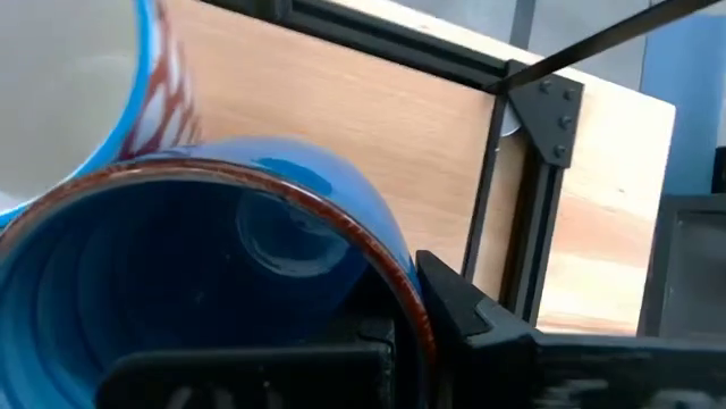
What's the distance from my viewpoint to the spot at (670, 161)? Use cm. Approx. 139.7 centimeters
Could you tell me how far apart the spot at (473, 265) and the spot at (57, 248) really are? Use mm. Approx. 203 millimeters
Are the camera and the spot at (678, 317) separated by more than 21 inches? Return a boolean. True
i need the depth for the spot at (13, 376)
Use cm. Approx. 8.4 centimeters
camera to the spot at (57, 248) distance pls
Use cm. Approx. 8.9 centimeters
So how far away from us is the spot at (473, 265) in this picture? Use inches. Approx. 9.1 inches
